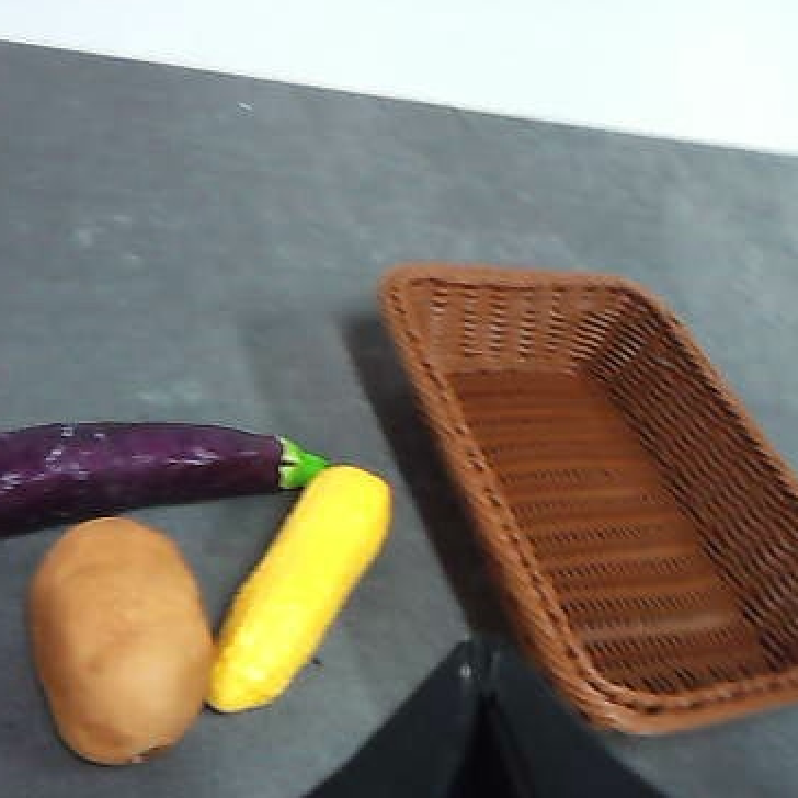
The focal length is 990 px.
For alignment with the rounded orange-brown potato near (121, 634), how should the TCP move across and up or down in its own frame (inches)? 4.7 inches to the left; 3.8 inches down
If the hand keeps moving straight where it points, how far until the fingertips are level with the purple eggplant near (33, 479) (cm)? approx. 25.3 centimeters
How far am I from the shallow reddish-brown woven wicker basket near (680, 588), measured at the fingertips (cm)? approx. 40.0 centimeters
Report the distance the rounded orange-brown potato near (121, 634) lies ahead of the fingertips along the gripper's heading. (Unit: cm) approx. 17.9 centimeters
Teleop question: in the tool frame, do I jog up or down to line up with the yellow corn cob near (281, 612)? down
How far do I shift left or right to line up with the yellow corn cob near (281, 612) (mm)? 78 millimeters to the left
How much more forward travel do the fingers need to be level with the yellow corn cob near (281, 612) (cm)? approx. 23.0 centimeters
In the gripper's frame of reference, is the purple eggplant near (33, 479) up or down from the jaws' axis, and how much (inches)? 2.7 inches down
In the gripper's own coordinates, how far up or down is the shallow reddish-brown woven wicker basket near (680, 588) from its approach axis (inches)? 6.6 inches down
